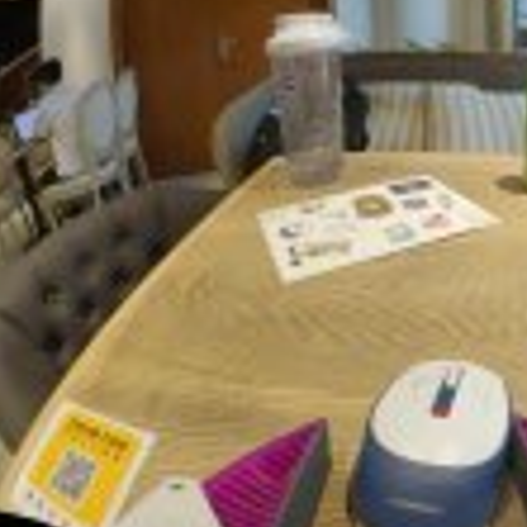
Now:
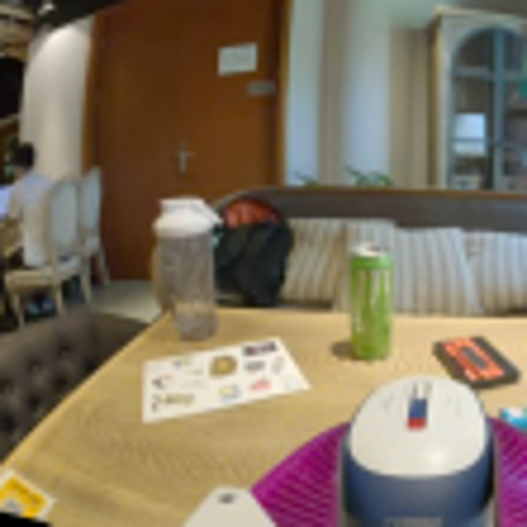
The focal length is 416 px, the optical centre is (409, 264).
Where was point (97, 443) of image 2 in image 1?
[213, 326]
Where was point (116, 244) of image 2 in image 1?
[155, 143]
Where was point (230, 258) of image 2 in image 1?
hidden
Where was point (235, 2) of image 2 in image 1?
out of view
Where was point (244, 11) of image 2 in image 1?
out of view
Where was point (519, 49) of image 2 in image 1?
out of view
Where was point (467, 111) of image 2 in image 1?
out of view
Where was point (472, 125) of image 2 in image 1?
out of view
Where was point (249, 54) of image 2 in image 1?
out of view
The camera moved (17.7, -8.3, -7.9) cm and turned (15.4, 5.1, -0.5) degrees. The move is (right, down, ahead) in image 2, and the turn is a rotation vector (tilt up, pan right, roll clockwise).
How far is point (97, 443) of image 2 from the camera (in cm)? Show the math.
Same point in image 1: (213, 326)
Lens distortion: too large to triangulate
Depth ≈ 32.4 cm
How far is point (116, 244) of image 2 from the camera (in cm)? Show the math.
Same point in image 1: (155, 143)
Lens distortion: too large to triangulate
Depth ≈ 294.8 cm
